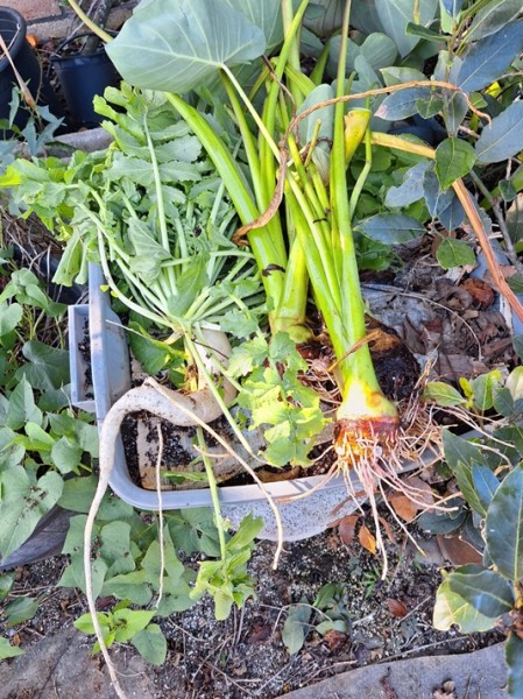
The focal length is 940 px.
Prompt: Estimate depth: the black plastic pot at (x=83, y=82).
Response: approx. 2.01m

Prompt: I want to know how far the black plastic pot at (x=83, y=82) is from the broad green leaf at (x=472, y=599).
Response: approx. 1.42m

Prompt: Pick the farther one: the thick green stalk at (x=234, y=191) or the broad green leaf at (x=472, y=599).
Response: the thick green stalk

Prompt: distance from camera to pixel (x=517, y=136)?
Response: approx. 1.25m

Prompt: What distance is pixel (x=56, y=386) from the camera at?
Response: approx. 1.65m

Prompt: Depth of pixel (x=87, y=433) from the viewer?
Response: approx. 1.53m

Prompt: 2m: is pixel (x=101, y=374) farther than that from the camera?
Response: no

